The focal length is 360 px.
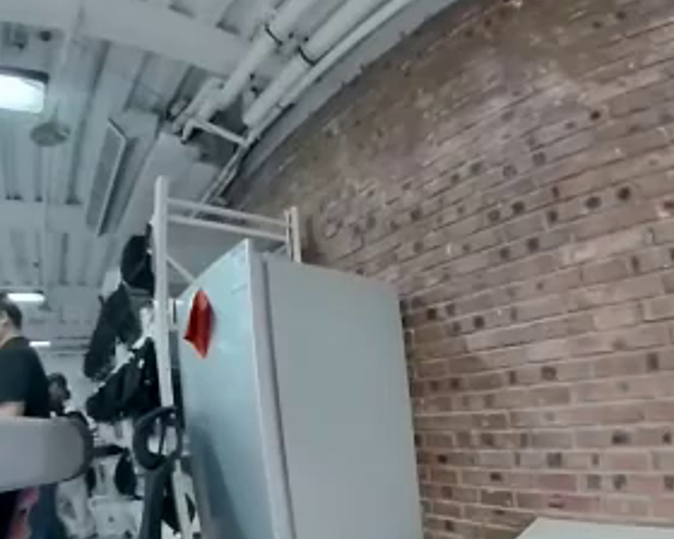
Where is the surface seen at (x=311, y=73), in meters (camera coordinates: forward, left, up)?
(1.606, 0.117, 0.870)

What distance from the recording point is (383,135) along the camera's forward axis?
149.7cm

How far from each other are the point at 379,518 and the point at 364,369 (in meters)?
0.438

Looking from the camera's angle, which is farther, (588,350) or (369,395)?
(369,395)

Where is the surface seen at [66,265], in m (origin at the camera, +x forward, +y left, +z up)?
(3.852, 3.148, 0.198)

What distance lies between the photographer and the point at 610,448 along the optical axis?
26.80 inches

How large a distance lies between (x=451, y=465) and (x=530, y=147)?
101.7cm

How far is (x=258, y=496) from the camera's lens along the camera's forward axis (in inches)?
27.71

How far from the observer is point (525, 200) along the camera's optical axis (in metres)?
1.001

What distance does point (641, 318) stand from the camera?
709mm

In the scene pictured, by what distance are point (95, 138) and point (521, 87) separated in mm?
2533

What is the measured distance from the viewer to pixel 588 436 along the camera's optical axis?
2.394ft

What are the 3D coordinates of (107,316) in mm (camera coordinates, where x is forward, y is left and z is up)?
(1816, 1246, -197)

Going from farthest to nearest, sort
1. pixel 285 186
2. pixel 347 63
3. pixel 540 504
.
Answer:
pixel 285 186
pixel 347 63
pixel 540 504

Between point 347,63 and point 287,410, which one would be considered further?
point 347,63

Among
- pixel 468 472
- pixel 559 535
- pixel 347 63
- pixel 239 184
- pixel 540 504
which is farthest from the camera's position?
pixel 239 184

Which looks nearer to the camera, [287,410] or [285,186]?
[287,410]

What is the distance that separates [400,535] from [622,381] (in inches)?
30.40

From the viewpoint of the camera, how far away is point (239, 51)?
1.812m

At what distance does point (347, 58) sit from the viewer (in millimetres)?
1688

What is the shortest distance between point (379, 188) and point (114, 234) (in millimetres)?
2453

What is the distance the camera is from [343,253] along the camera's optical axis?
1.572 metres

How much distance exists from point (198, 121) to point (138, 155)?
0.558m
